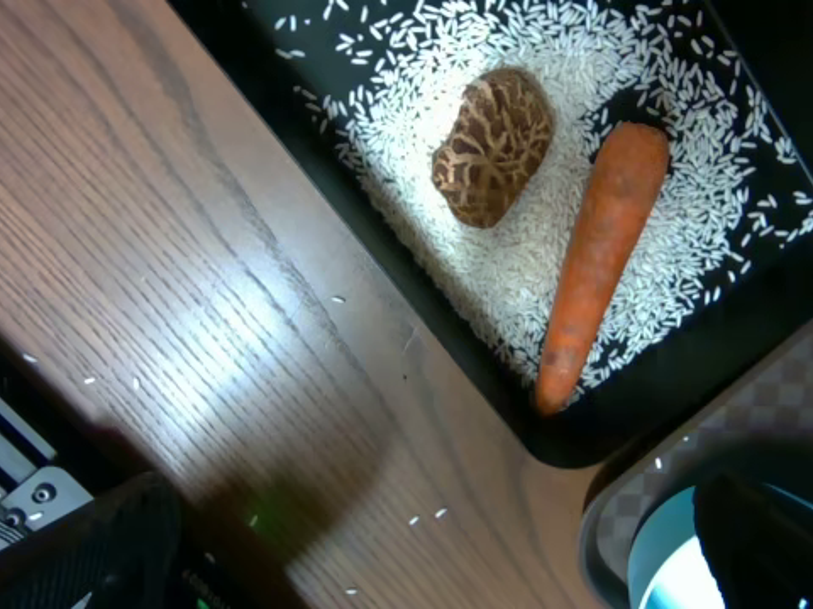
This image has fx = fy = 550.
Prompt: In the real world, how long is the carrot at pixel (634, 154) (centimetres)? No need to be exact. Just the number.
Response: 13

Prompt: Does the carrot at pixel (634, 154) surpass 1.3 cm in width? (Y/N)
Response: Y

